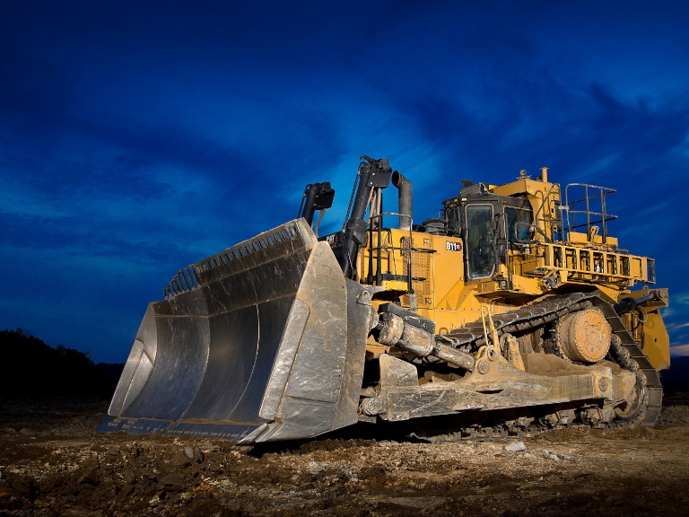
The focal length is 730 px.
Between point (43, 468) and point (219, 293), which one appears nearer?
point (43, 468)

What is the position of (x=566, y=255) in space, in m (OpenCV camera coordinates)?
(3.20, -0.04, 10.50)

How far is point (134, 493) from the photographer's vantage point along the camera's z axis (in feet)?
18.2

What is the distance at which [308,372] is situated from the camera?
6.56 metres

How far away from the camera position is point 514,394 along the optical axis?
28.2 ft

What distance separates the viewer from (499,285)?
32.5ft

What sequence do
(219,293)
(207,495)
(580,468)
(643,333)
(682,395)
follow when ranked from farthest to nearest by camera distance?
(682,395) > (643,333) > (219,293) > (580,468) > (207,495)

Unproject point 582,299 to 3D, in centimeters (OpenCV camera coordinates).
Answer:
(342, 59, 1046)

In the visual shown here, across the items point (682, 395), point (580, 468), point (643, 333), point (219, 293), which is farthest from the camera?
point (682, 395)

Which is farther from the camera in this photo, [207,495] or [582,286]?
[582,286]

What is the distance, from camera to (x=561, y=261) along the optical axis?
10385mm

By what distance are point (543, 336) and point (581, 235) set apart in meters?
1.82

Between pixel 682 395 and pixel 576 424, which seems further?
pixel 682 395

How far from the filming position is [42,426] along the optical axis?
11.2 meters

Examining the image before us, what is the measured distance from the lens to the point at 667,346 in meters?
12.3

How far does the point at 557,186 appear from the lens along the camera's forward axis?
11335mm

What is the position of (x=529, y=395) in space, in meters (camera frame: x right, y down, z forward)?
(2.22, 1.64, 8.73)

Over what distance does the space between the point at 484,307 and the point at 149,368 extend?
4.62m

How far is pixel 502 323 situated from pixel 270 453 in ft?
11.7

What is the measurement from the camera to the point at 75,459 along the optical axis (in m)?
6.56

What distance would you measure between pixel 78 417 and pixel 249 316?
6824mm

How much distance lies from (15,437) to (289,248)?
420cm

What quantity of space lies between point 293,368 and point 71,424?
6.60 metres
